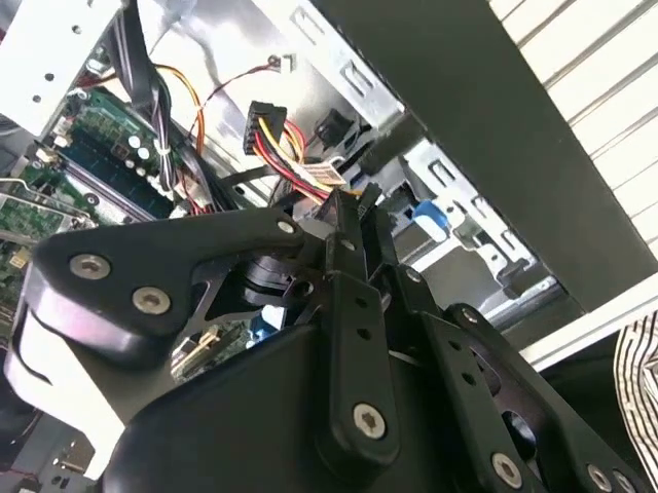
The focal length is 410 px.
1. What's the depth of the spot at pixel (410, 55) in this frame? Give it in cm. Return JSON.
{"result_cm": 12}
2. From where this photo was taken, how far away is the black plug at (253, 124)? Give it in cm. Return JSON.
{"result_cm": 18}
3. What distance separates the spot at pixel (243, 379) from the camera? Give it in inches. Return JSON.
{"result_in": 3}
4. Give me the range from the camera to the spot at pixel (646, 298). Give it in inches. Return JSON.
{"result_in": 17}
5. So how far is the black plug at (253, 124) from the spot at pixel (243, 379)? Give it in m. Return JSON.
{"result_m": 0.13}
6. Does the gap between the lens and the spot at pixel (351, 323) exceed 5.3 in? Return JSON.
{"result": false}
